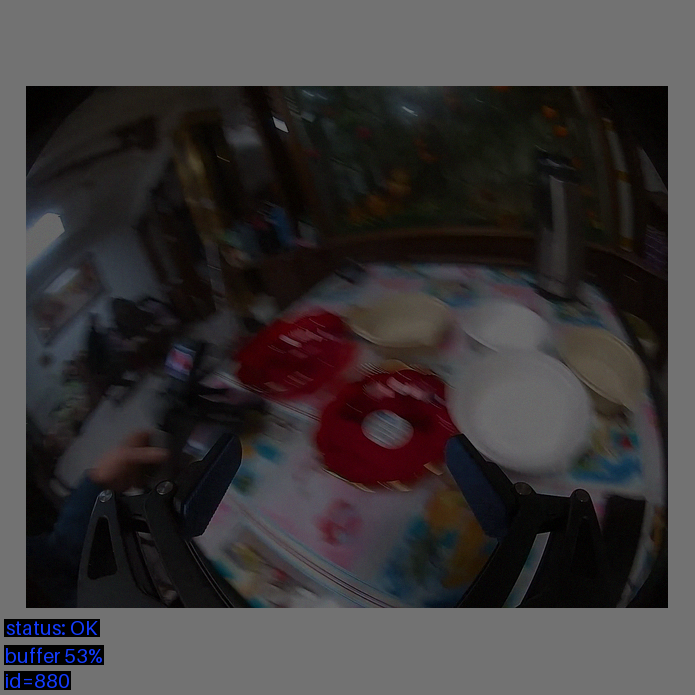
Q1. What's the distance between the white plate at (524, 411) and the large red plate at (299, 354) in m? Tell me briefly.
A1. Roughly 0.352 m in a straight line.

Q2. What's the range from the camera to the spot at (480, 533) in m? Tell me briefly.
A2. Somewhere near 0.153 m.

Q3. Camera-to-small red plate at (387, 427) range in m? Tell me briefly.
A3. I'd say 0.271 m.

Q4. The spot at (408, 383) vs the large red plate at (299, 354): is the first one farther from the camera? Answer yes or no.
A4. no

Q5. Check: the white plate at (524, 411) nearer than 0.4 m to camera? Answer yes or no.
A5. yes

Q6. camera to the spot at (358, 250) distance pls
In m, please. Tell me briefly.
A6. Looks like 1.436 m.

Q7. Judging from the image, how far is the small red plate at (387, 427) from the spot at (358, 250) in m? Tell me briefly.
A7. About 1.405 m.

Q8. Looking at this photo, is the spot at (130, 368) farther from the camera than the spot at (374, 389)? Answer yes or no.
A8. yes

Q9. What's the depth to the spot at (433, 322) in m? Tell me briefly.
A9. That's 0.407 m.

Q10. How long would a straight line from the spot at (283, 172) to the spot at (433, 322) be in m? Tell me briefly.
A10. approx 1.686 m

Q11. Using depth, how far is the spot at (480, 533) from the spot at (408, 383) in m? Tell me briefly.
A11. About 0.190 m, straight-line.

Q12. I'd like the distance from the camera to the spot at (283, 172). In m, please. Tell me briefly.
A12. It's roughly 1.333 m from the lens.

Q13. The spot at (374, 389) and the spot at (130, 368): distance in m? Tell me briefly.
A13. approx 3.829 m

